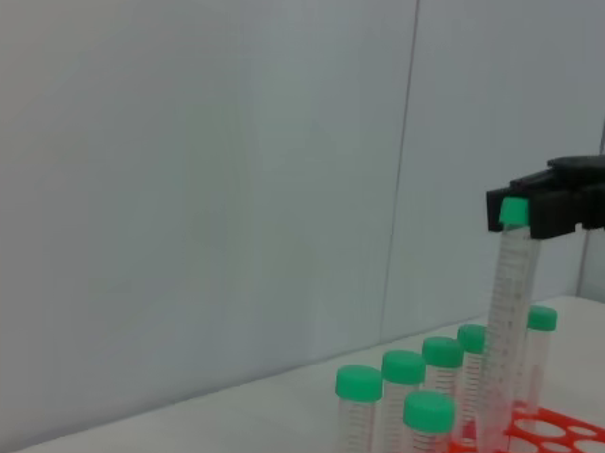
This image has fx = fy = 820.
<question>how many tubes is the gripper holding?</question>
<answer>just one</answer>
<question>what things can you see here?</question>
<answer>clear tubes with green caps, a red rack with round holes, a black gripper, a white surface, a pale wall</answer>
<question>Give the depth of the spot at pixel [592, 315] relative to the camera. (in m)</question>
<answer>0.935m</answer>
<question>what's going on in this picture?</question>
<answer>a black gripper is holding a clear plastic tube by its green cap above a red rack, with more capped tubes standing nearby in front of a pale wall.</answer>
